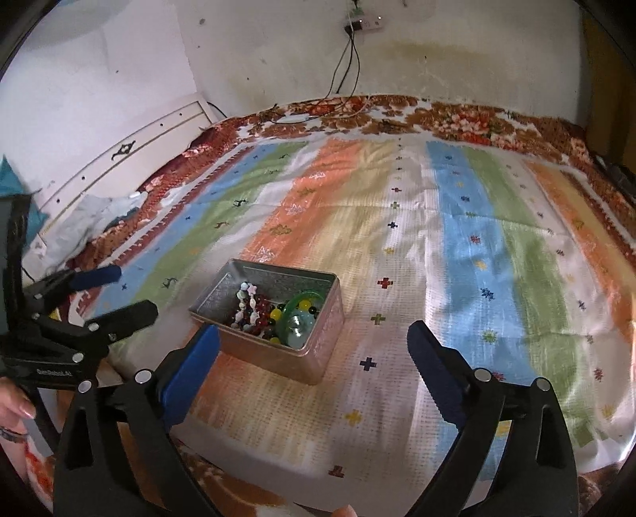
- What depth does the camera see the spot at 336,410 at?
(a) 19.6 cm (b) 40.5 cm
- a
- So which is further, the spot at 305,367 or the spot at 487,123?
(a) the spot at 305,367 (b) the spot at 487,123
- b
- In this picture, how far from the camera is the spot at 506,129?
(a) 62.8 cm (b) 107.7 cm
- a
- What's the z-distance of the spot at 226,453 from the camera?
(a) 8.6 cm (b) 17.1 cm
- b
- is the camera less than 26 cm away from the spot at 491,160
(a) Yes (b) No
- b
